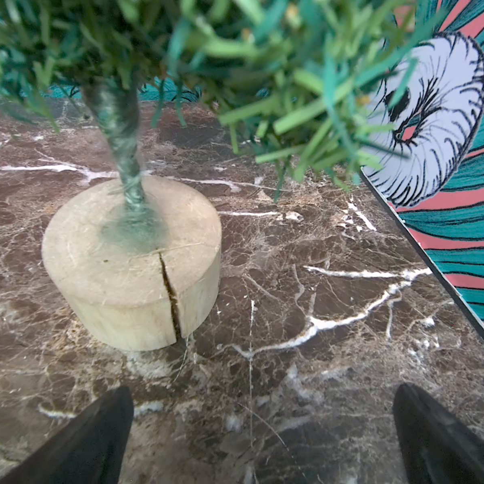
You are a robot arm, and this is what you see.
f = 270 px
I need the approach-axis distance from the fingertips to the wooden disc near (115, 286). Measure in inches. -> 1.9 in.
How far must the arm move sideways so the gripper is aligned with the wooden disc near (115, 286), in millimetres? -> 71 mm to the left.
